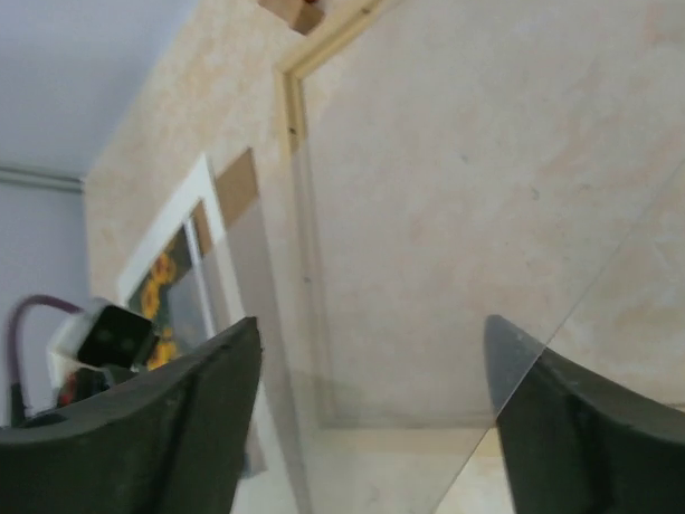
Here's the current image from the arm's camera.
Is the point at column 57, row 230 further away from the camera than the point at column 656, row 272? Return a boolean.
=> true
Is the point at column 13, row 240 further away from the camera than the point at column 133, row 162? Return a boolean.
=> true
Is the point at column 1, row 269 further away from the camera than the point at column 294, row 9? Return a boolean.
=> true
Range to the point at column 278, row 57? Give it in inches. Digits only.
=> 18.5
